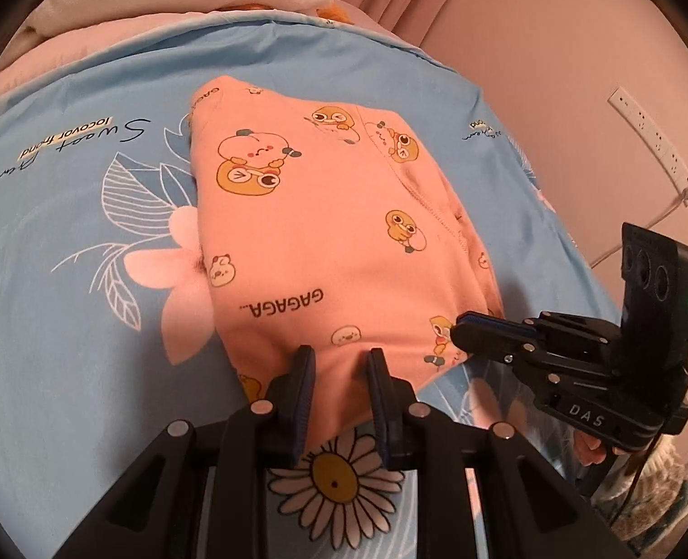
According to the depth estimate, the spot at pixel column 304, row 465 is 0.097 meters from the camera.
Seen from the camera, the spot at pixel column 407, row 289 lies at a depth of 0.143 meters.
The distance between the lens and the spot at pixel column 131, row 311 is 0.097 meters.
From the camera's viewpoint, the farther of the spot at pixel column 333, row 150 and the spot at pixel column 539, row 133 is the spot at pixel column 539, row 133.
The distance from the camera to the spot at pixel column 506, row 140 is 0.445 meters.
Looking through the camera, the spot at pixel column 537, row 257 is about 0.278 meters away.
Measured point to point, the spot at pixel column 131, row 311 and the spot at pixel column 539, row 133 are 1.158 meters apart.
